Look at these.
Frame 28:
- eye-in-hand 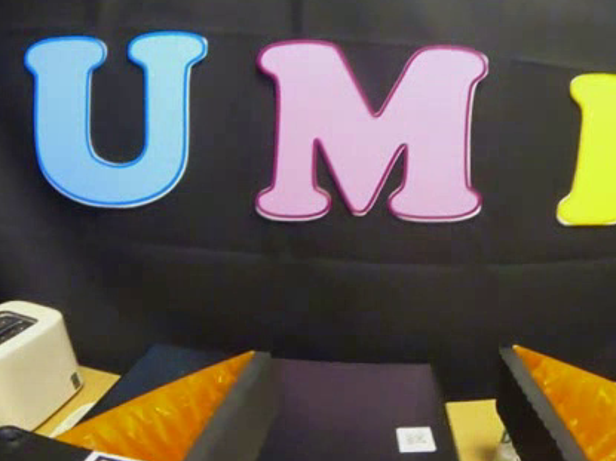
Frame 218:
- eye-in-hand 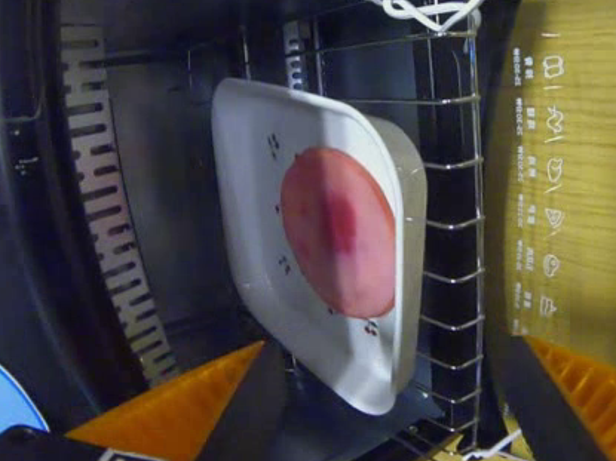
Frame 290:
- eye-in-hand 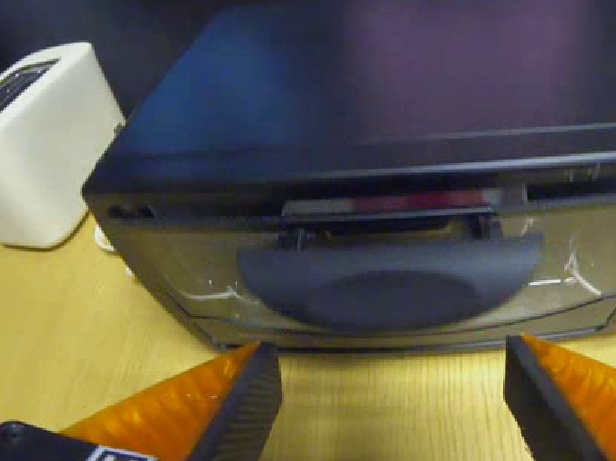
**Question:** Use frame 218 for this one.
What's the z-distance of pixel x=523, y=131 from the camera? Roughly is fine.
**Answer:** ~19 cm

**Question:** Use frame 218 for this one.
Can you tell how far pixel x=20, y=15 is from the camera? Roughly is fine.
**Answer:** ~9 cm

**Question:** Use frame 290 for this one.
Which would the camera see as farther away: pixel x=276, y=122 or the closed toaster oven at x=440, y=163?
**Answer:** pixel x=276, y=122

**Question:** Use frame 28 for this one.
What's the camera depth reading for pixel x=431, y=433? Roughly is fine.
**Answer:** ~40 cm

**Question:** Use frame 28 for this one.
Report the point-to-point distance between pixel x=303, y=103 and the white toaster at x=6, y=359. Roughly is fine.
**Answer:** ~62 cm

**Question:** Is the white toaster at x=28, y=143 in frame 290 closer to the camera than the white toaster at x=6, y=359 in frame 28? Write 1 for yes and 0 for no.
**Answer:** 1

